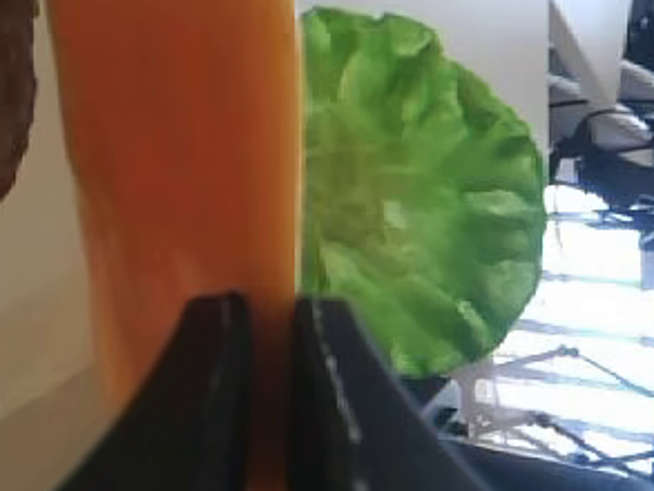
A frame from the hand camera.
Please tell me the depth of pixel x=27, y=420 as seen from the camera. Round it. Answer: 28 cm.
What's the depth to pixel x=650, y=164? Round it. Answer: 157 cm.
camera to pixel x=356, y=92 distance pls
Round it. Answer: 33 cm.
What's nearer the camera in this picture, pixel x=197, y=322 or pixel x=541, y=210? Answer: Pixel x=197, y=322.
